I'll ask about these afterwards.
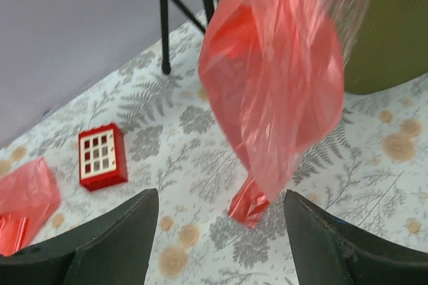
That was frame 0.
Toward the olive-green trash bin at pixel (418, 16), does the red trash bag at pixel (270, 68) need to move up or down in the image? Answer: up
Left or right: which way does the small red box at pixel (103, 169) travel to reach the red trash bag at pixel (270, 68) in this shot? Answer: right
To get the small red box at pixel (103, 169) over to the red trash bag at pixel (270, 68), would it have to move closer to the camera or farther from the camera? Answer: closer
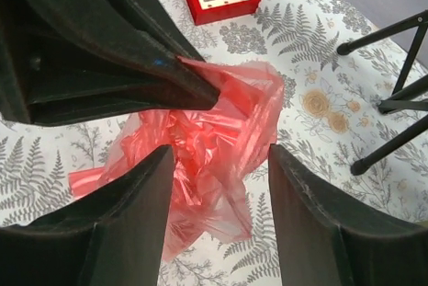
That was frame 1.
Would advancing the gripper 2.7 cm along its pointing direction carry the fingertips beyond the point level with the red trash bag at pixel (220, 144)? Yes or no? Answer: yes
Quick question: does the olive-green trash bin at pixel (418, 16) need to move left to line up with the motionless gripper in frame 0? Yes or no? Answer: yes
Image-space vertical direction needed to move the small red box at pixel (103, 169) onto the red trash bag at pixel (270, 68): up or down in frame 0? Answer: up
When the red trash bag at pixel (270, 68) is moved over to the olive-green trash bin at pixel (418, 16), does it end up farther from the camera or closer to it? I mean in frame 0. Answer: farther
